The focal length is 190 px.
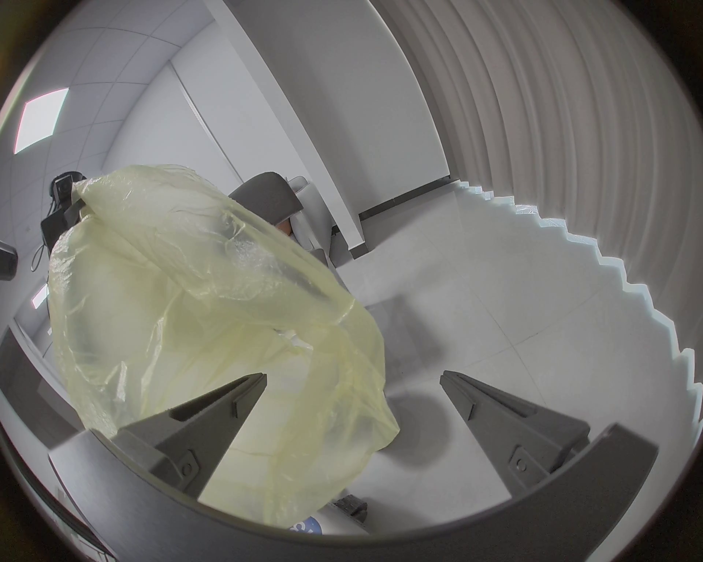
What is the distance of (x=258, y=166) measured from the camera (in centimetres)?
165.3

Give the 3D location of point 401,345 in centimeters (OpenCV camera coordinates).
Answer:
(21.2, 26.9, 75.6)

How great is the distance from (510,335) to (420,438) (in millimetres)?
472

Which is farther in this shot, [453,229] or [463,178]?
[463,178]

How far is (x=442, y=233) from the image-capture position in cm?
120.2

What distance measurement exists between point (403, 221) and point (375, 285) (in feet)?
2.525

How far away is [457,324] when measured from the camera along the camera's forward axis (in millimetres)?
698

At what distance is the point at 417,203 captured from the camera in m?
1.746

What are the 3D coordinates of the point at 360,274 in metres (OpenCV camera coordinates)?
(0.066, -0.046, 1.288)

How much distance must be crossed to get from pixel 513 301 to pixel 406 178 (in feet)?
5.258

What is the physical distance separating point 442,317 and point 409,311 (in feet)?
0.531

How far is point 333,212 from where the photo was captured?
1275mm

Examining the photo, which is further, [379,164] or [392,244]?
[379,164]

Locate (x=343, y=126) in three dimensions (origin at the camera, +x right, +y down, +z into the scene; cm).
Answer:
(-7.3, -143.8, 147.2)

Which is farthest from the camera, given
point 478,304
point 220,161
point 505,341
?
point 220,161

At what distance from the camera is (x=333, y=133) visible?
150.5 cm

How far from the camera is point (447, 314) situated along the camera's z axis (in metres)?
0.755

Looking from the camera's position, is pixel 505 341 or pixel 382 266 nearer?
pixel 505 341

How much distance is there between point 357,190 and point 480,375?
1.834 m

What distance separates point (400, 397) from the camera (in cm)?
59.8

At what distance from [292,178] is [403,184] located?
3.720ft

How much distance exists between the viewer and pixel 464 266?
899 millimetres

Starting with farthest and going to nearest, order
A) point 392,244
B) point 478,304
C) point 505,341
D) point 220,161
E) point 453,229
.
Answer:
point 220,161
point 392,244
point 453,229
point 478,304
point 505,341
